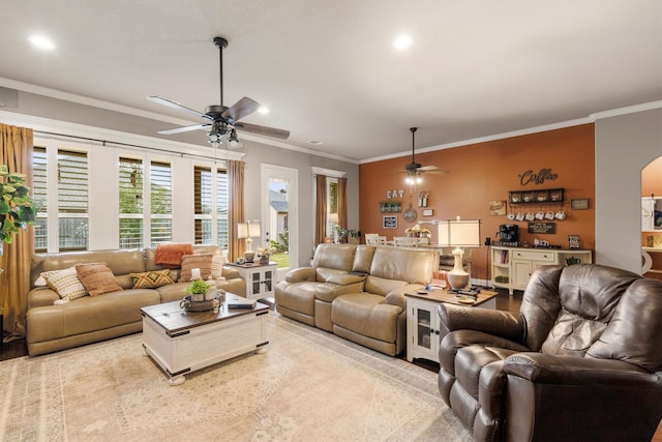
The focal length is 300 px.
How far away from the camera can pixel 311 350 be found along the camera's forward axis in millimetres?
3066

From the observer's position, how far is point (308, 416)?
2.04 metres

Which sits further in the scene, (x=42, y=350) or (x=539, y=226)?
(x=539, y=226)

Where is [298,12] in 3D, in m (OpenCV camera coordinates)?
(-0.26, -1.64, 2.36)

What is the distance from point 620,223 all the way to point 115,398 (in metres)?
6.47

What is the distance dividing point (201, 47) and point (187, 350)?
2.76 meters

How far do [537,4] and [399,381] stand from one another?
124 inches

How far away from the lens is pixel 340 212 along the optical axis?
7.59 m

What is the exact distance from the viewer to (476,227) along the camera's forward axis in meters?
2.55

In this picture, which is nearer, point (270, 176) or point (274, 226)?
point (270, 176)

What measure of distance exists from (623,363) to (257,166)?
5499 millimetres

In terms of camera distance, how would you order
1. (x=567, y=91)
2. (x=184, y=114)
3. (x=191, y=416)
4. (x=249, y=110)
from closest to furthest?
(x=191, y=416) < (x=249, y=110) < (x=567, y=91) < (x=184, y=114)

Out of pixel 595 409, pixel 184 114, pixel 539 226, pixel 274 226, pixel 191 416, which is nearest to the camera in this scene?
pixel 595 409

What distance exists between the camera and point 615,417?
1416 millimetres

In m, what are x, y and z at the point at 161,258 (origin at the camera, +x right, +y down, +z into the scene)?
(-2.40, 0.53, 4.24)

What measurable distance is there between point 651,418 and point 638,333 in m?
0.39

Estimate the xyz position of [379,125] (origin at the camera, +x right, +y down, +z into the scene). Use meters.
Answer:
(0.85, -1.67, 5.24)

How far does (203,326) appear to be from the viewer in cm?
260

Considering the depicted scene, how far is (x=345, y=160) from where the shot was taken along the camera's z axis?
7.87 metres

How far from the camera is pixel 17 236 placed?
3396 mm

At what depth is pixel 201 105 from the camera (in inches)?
168

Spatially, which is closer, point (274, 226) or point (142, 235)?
point (142, 235)

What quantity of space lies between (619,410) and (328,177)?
6446mm
